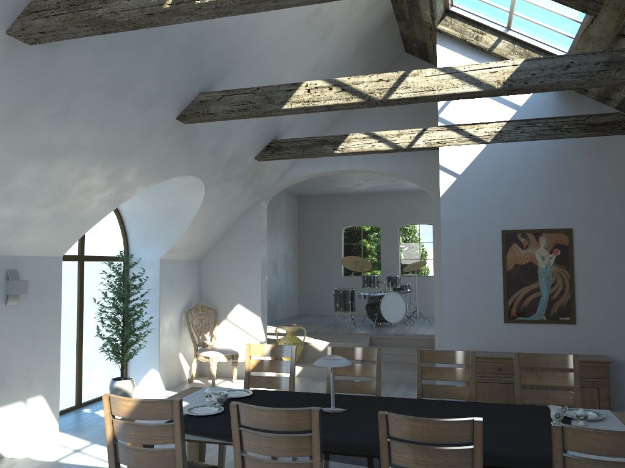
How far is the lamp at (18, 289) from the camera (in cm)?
497.0
